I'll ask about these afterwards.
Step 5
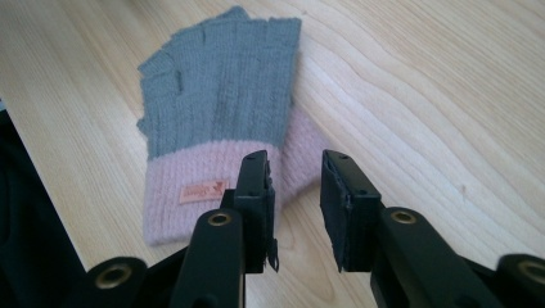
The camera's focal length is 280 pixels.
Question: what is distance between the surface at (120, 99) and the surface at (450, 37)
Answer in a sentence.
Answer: Going straight from the surface at (120, 99) to the surface at (450, 37) covers 0.245 metres.

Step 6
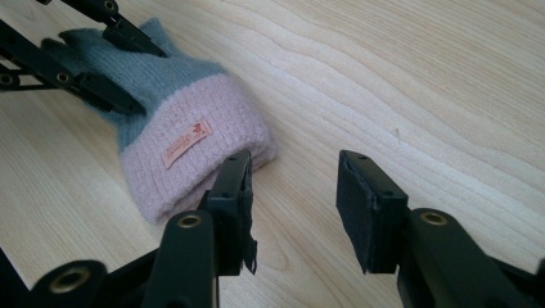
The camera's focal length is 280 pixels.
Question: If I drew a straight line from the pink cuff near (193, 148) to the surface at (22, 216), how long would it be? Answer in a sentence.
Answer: The distance separating the pink cuff near (193, 148) and the surface at (22, 216) is roughly 0.137 metres.

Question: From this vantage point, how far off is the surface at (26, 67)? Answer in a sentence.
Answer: In this image, the depth of the surface at (26, 67) is roughly 0.135 metres.

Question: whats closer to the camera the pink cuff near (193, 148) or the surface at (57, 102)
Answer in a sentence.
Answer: Of the pink cuff near (193, 148) and the surface at (57, 102), the lower depth value goes to the pink cuff near (193, 148).

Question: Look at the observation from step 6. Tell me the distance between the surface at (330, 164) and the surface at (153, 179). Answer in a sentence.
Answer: The direct distance between the surface at (330, 164) and the surface at (153, 179) works out to 0.105 metres.

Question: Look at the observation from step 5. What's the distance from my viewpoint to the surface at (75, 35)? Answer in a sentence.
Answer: From where the picture was taken, the surface at (75, 35) is about 0.238 metres away.

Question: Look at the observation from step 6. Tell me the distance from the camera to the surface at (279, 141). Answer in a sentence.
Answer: The range from the camera to the surface at (279, 141) is 0.177 metres.

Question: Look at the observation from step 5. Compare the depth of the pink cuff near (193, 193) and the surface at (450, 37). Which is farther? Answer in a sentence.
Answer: Of the two, the pink cuff near (193, 193) and the surface at (450, 37), the farther is the surface at (450, 37).

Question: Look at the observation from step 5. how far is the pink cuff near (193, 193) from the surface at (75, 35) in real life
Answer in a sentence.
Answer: From the surface at (75, 35) to the pink cuff near (193, 193) it is 0.196 metres.

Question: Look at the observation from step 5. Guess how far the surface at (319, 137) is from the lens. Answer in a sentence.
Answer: The surface at (319, 137) appears at a camera distance of 0.175 metres.

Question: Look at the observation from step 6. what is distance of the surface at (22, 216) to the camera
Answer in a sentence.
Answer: The distance from the camera to the surface at (22, 216) comes out to 0.189 metres.

